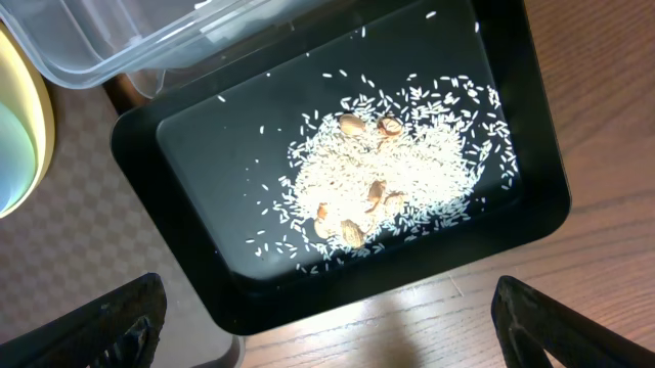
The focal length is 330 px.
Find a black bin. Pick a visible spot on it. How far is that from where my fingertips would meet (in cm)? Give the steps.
Where the fingertips would meet: at (323, 304), depth ≈ 9.5 cm
Black bin: at (184, 204), depth ≈ 26.6 cm
Forward = object depth - fingertip depth = 26.6 - 9.5 = 17.1 cm
Right of the fingertips ≈ -11.2 cm
Down from the fingertips ≈ -1.7 cm
Straight-line distance = √(forward² + right² + down²) = √(17.1² + (-11.2)² + (-1.7)²) = 20.5 cm
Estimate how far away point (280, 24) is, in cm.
22.7
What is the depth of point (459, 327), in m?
0.30
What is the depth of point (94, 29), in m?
0.22
